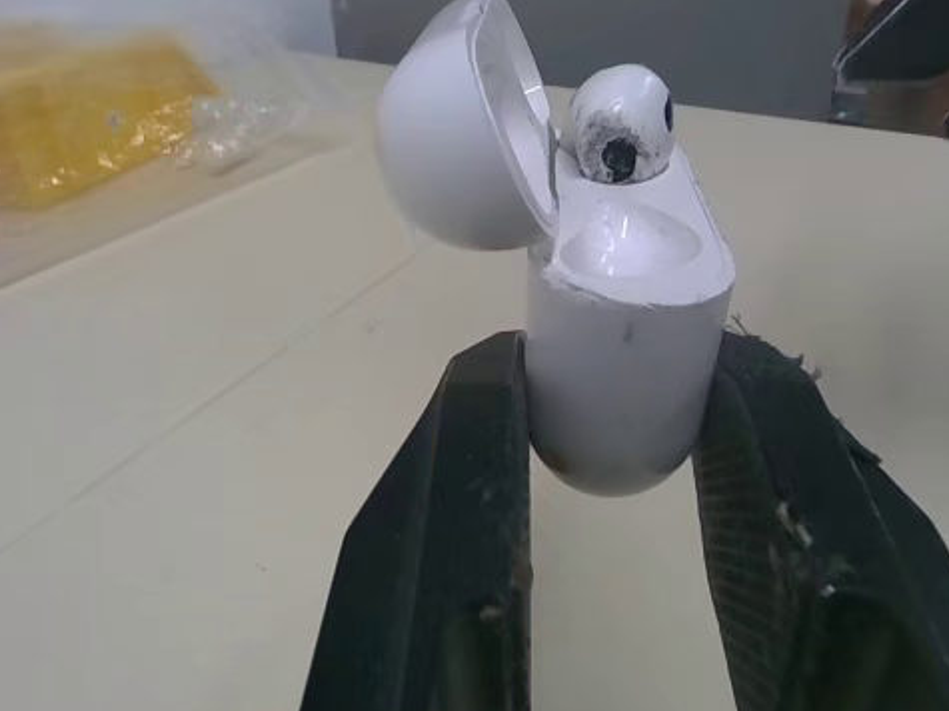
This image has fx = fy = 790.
- Not the length, the width: how wide is the earbud? Tell me briefly.
- The estimated width of the earbud is 1.0 cm.
- depth of the earbud
Use a full sentence.
- Looking through the camera, the earbud is about 7.9 cm away.
- Depth of the lid from the viewer? Use a full sentence.
- The distance from the camera to the lid comes out to 7.0 cm.
